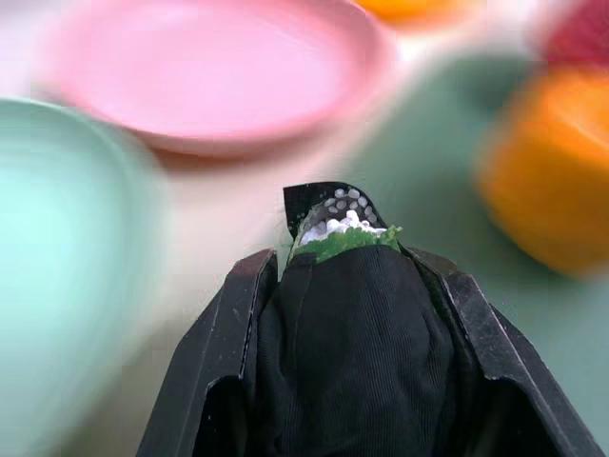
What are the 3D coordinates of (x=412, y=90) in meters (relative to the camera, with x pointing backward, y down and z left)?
(-0.237, -0.088, -0.068)

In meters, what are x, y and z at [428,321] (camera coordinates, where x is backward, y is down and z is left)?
(-0.067, 0.016, -0.022)

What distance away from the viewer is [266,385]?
0.06m

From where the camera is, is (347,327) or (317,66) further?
(317,66)

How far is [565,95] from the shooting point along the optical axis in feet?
0.42

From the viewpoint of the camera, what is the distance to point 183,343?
0.07m

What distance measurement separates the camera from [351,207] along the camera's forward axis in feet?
0.32

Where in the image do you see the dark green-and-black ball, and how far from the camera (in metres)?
(344, 241), 0.081 metres

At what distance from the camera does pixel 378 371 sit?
5.9cm

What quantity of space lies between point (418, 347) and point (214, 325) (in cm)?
3.6

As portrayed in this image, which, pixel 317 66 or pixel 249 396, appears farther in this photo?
pixel 317 66

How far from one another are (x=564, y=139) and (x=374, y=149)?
94 millimetres

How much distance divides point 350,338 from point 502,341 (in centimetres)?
2.6

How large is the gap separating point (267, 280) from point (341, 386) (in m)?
0.04

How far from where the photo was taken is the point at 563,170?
11.9cm

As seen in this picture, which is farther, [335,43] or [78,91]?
[335,43]

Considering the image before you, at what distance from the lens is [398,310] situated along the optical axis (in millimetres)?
66

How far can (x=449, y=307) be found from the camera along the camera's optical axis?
0.233 feet
